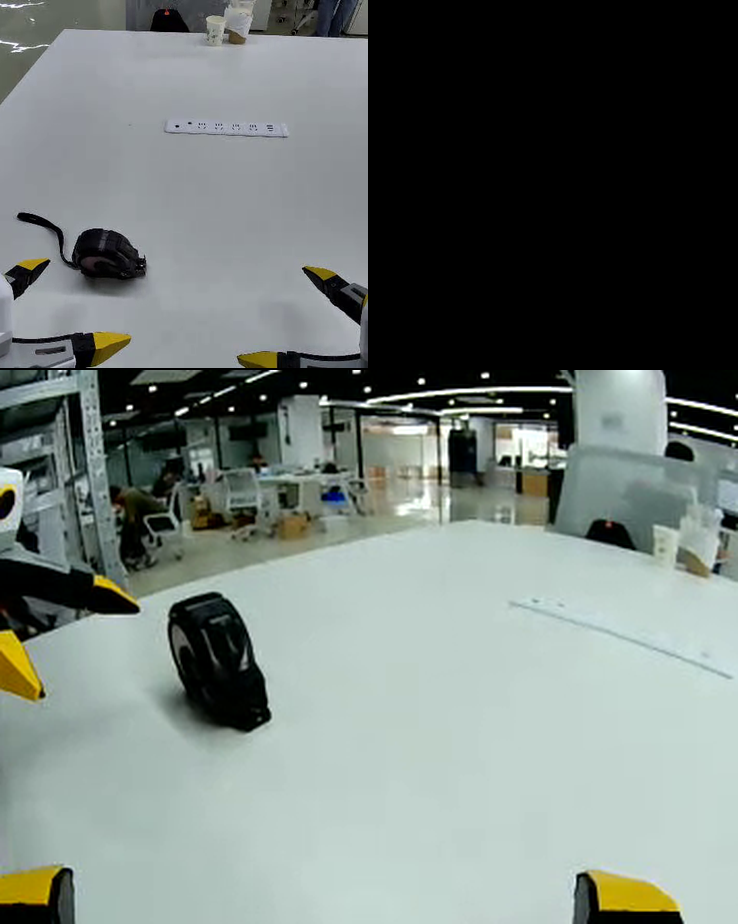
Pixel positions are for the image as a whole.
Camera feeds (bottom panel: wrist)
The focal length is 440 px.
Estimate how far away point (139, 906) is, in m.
0.173
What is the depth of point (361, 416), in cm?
485.7
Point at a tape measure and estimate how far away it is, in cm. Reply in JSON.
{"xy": [218, 661], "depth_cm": 29.7}
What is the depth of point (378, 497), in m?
4.855
